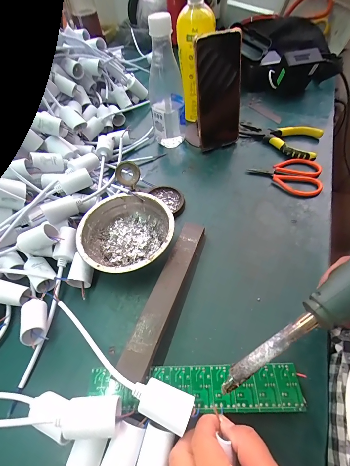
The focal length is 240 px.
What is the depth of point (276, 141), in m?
0.424
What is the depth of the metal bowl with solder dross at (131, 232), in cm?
33.4
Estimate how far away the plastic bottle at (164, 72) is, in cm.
41.4
